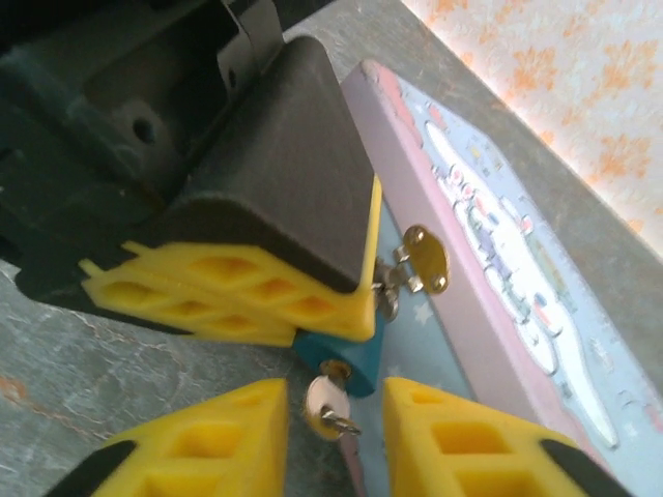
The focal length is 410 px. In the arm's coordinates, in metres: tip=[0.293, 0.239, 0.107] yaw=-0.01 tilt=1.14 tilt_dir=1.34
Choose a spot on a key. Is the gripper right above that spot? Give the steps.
Key: pixel (322, 399)
Going straight down, the gripper lands at: (334, 399)
Error right in the picture ~ -0.003 m
Error up in the picture ~ -0.001 m
Picture right, in the arm's axes = (cos(yaw), sin(yaw)) = (cos(-0.01), sin(-0.01)) = (1.000, -0.010)
Picture up, in the arm's axes = (-sin(yaw), cos(yaw)) = (0.010, 1.000)
Move = error right * picture right + error up * picture up = -0.003 * (1.000, -0.010) + (-0.001) * (0.010, 1.000) = (-0.003, -0.001) m
Target = tip + move = (0.293, 0.239) + (-0.003, -0.001) = (0.290, 0.238) m
Length of the move = sqrt((-0.003)**2 + (-0.001)**2) = 0.003 m
Lined up (within 0.02 m)? 0.003 < 0.02, so yes
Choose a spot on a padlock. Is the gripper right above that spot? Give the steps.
Padlock: pixel (350, 364)
Going straight down, the gripper lands at: (334, 399)
Error right in the picture ~ 0.003 m
Error up in the picture ~ 0.007 m
Picture right, in the arm's axes = (cos(yaw), sin(yaw)) = (cos(-0.01), sin(-0.01)) = (1.000, -0.010)
Picture up, in the arm's axes = (-sin(yaw), cos(yaw)) = (0.010, 1.000)
Move = error right * picture right + error up * picture up = 0.003 * (1.000, -0.010) + 0.007 * (0.010, 1.000) = (0.003, 0.007) m
Target = tip + move = (0.293, 0.239) + (0.003, 0.007) = (0.296, 0.246) m
Length of the move = sqrt(0.003**2 + 0.007**2) = 0.008 m
Lined up (within 0.02 m)? 0.008 < 0.02, so yes
